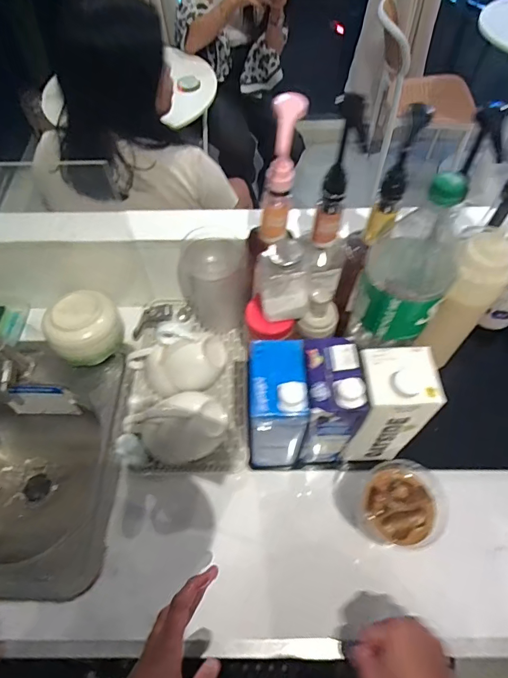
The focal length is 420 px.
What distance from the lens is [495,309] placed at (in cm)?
63.6

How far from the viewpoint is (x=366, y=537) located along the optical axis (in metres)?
0.56

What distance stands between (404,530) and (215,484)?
0.26 metres

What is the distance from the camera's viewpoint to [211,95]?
1.39m

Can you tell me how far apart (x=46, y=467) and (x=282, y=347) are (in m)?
0.51

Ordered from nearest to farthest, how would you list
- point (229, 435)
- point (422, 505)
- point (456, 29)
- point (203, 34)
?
1. point (422, 505)
2. point (229, 435)
3. point (203, 34)
4. point (456, 29)

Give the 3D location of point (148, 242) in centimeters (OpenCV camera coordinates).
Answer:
(-16.1, -14.7, 63.7)

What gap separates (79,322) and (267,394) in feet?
1.16

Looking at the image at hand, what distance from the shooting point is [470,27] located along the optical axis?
2.02 meters

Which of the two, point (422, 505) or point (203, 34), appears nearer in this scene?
point (422, 505)

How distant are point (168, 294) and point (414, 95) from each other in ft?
5.32

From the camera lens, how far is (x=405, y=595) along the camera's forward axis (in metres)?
0.52

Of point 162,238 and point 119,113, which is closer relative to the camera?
point 162,238

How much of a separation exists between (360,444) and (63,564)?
1.353ft

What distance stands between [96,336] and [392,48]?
159.6cm

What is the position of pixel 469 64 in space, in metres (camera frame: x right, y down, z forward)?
(1.132, -1.441, 2.195)

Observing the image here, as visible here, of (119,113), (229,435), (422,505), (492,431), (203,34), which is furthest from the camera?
(203,34)

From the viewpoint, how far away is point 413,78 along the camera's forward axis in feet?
5.66

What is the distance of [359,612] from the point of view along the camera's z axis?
1.666 feet

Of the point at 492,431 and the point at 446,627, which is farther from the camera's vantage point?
the point at 492,431

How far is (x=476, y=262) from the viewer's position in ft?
1.59

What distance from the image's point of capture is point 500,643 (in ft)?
1.59

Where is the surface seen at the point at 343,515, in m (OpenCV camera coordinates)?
(0.122, 0.241, 0.569)
